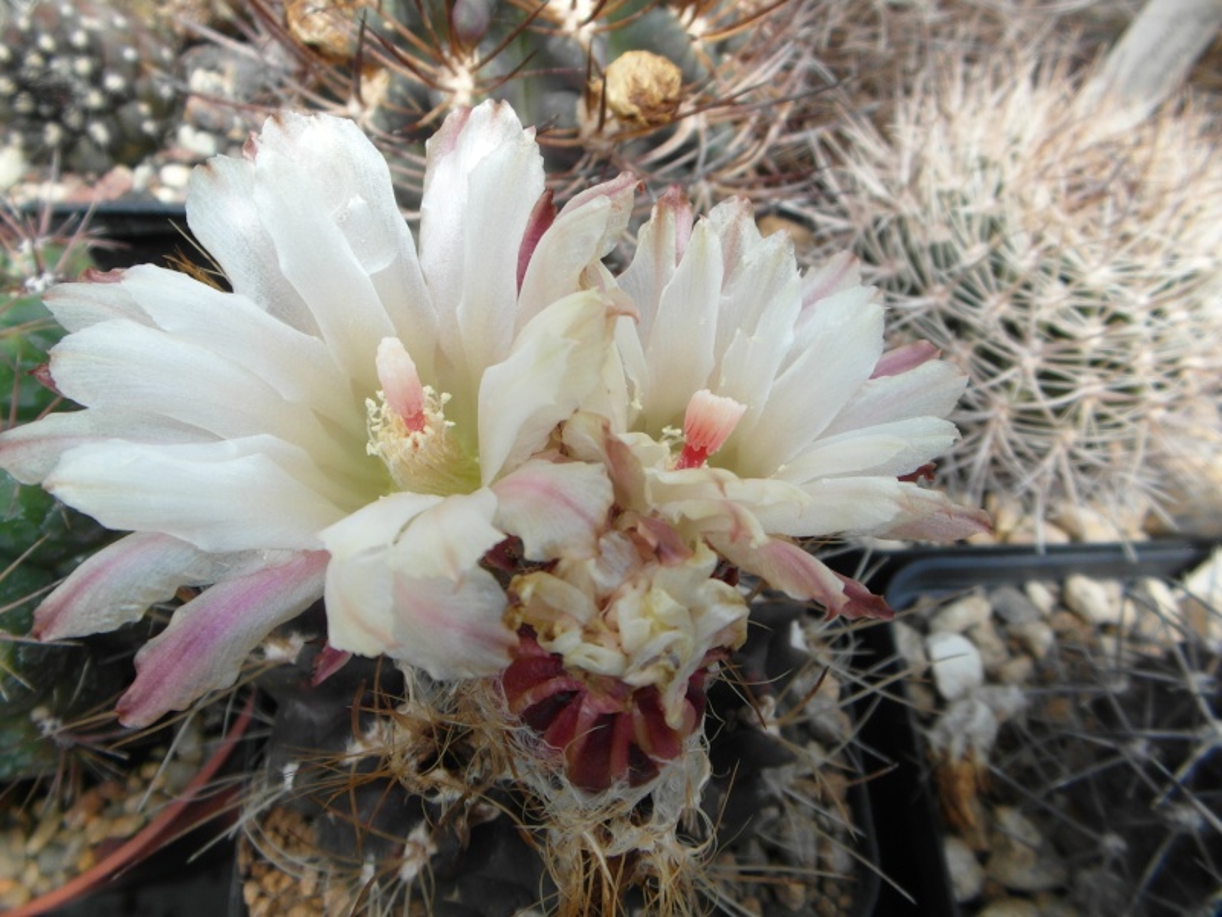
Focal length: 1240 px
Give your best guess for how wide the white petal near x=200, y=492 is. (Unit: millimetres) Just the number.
7
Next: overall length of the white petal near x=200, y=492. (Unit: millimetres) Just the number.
21
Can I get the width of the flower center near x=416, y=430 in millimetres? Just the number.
7
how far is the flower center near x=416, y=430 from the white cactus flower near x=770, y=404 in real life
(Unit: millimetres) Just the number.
30
